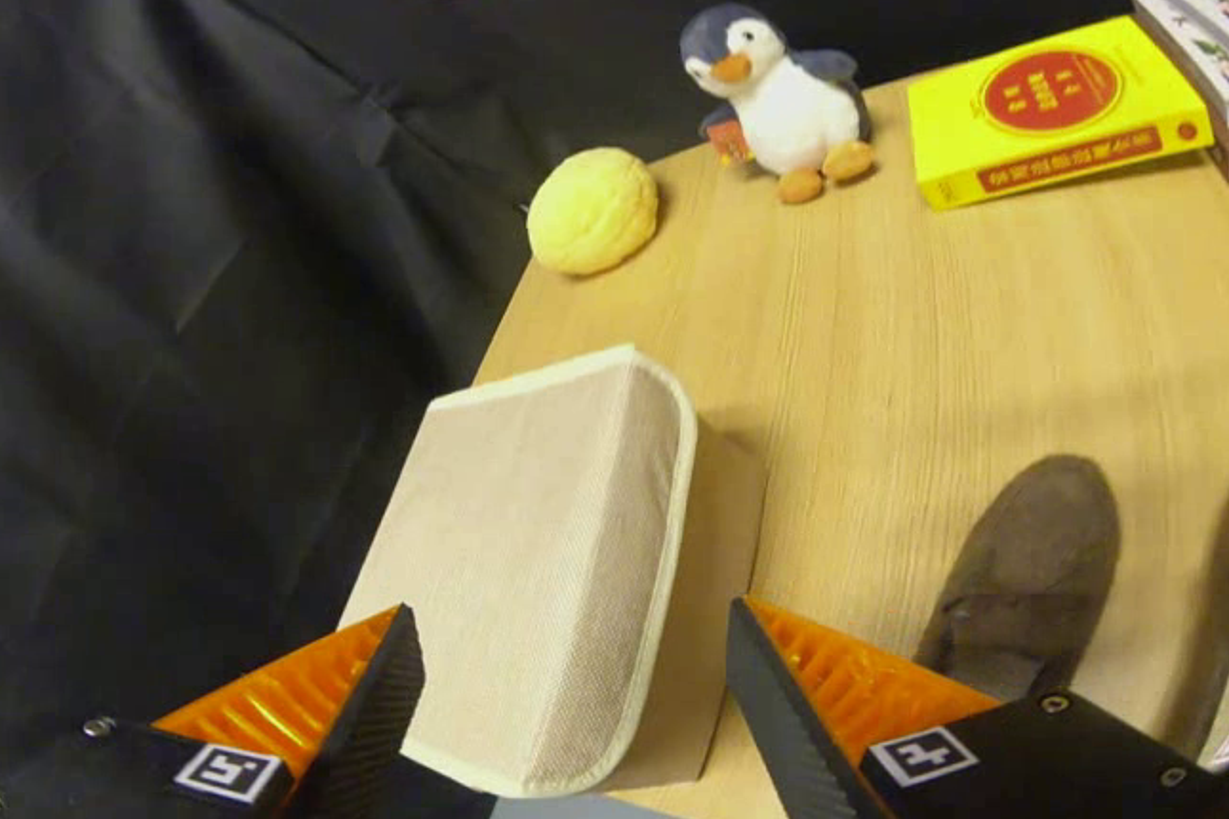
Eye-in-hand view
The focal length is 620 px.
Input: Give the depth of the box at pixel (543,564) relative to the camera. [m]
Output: about 0.281 metres
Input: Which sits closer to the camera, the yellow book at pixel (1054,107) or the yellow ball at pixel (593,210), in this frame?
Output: the yellow book
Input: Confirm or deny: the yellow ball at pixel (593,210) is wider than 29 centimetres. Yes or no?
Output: no
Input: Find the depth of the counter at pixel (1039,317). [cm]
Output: about 32.9 centimetres
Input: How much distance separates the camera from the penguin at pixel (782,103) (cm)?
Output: about 52.9 centimetres
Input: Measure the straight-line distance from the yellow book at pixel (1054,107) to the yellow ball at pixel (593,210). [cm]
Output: about 50.5 centimetres
